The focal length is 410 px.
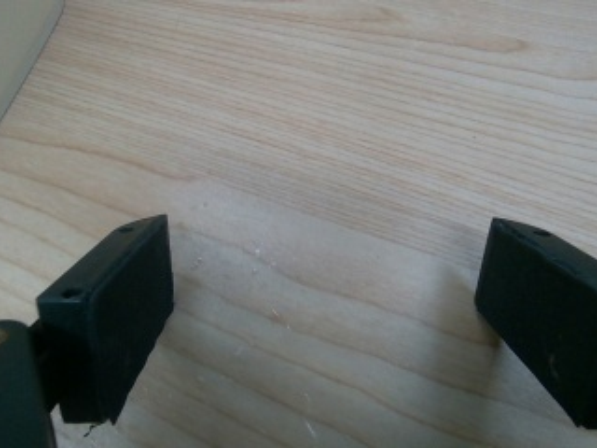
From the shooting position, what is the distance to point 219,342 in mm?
97

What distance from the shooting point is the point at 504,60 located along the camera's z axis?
144mm

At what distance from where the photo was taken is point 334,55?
14.4 centimetres

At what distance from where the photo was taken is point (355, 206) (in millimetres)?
115

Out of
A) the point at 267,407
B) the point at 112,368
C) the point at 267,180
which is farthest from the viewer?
the point at 267,180

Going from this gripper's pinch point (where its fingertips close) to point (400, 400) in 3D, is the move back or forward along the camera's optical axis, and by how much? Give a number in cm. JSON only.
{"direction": "back", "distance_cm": 2.1}

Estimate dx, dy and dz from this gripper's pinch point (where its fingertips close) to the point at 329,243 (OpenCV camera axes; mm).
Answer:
(3, -1, -3)

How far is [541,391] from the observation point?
9.4 centimetres

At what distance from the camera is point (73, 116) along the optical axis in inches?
5.09

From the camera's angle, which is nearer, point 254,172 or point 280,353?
point 280,353

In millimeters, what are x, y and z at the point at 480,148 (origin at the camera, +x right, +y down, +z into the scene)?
(56, -23, 126)

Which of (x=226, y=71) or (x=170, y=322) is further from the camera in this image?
(x=226, y=71)

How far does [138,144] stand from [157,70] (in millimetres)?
33

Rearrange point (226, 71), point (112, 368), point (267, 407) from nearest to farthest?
point (112, 368), point (267, 407), point (226, 71)

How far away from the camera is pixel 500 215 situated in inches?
4.52

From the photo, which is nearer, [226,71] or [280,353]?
[280,353]

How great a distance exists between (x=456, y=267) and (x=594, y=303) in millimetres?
44

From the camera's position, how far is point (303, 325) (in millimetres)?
99

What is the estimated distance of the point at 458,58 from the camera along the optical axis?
144 mm

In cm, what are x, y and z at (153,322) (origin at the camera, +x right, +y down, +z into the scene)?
(-2.9, 2.0, 8.1)

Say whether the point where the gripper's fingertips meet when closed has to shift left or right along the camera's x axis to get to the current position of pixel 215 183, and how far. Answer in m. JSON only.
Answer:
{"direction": "left", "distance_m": 0.029}

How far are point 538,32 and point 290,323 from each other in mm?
140

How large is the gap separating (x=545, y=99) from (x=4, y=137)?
176 mm

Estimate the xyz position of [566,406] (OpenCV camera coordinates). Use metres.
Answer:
(0.044, 0.030, 0.068)

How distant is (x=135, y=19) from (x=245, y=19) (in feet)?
0.139

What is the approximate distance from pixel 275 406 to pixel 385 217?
0.057 metres

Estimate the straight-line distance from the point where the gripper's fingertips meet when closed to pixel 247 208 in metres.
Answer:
0.022
